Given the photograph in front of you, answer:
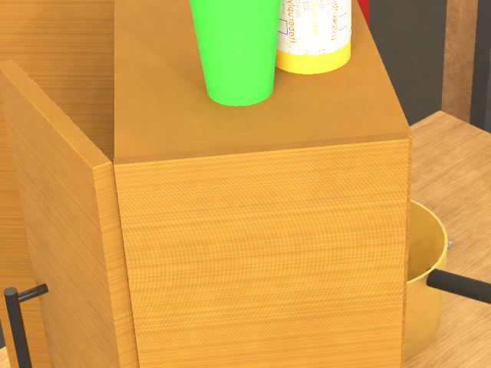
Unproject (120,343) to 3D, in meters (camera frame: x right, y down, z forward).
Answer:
(-0.088, 0.113, 0.832)

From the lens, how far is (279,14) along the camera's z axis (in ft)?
2.700

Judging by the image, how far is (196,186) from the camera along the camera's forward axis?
2.507ft

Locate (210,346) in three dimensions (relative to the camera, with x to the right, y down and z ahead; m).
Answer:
(-0.025, 0.117, 0.841)

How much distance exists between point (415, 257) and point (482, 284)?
19.9 cm

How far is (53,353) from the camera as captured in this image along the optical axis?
40.18 inches

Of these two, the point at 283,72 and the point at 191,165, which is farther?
the point at 283,72

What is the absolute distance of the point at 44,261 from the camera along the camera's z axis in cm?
94.1

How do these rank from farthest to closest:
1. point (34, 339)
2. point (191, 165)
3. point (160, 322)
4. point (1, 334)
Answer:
1. point (1, 334)
2. point (34, 339)
3. point (160, 322)
4. point (191, 165)

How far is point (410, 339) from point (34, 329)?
43.0cm

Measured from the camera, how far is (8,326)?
1.315 meters

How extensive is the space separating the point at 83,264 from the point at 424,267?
0.708 metres

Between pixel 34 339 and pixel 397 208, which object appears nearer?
pixel 397 208

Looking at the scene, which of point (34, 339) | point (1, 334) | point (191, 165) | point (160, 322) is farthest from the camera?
point (1, 334)

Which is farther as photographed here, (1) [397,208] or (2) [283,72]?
(2) [283,72]

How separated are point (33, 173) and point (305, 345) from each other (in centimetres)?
24.1

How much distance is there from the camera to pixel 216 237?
0.788m

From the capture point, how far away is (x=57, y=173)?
2.699ft

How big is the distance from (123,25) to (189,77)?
0.345 ft

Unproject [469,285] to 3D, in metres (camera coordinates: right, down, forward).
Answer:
(0.245, 0.111, 1.284)

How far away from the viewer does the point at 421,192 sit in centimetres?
165.4

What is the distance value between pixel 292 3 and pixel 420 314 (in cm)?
62.3

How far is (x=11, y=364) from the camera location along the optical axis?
134.7cm
